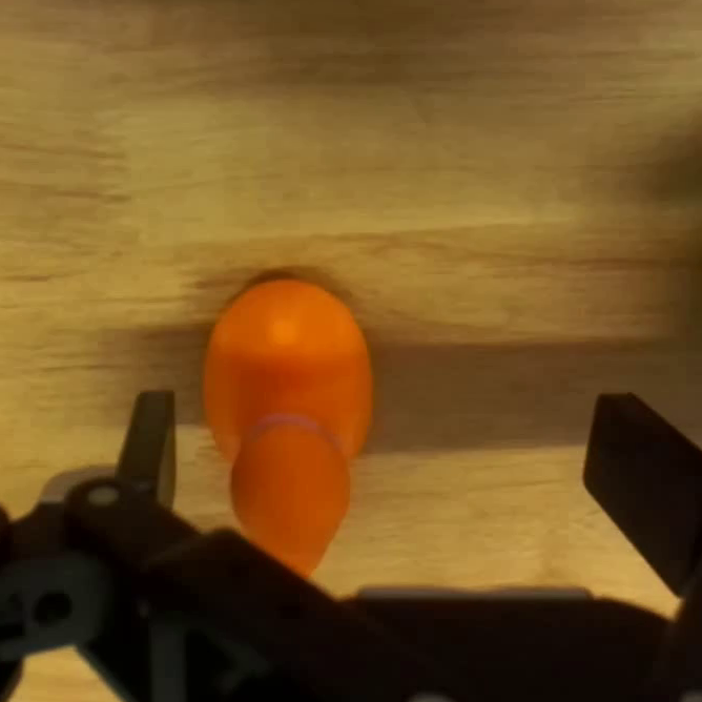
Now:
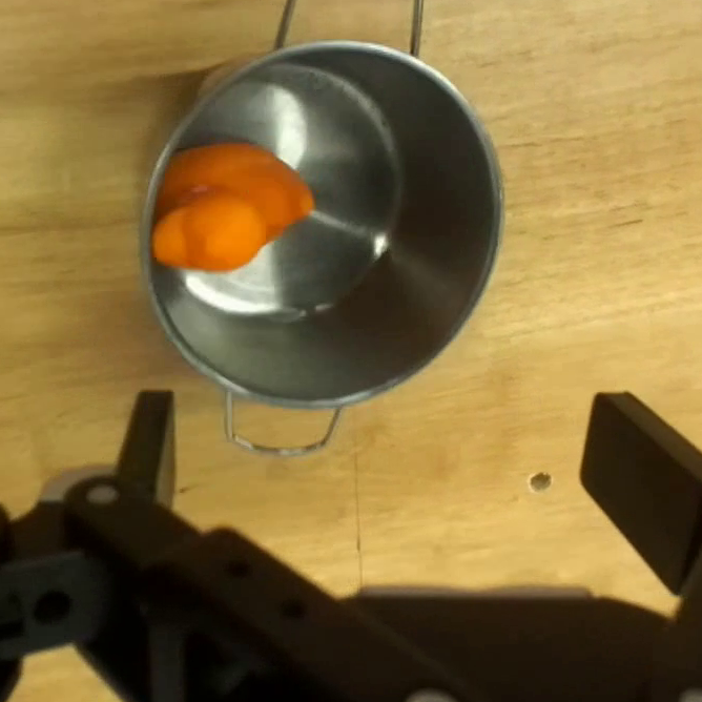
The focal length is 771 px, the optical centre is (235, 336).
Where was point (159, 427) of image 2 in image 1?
on the gripper
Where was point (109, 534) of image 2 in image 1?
on the gripper
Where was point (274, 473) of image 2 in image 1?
out of view
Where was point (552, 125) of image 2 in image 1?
out of view
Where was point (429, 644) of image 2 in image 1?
on the gripper
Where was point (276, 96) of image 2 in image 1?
out of view
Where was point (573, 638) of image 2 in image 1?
on the gripper
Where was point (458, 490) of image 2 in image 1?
out of view
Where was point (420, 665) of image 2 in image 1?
on the gripper
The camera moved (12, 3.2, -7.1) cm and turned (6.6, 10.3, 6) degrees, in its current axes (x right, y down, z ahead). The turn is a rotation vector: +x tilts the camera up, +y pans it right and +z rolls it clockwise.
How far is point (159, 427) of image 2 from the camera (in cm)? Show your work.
In image 1: it moves with the camera, so can't triangulate
Depth ~ 13.8 cm
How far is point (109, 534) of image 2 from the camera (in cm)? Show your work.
In image 1: it moves with the camera, so can't triangulate
Depth ~ 10.5 cm
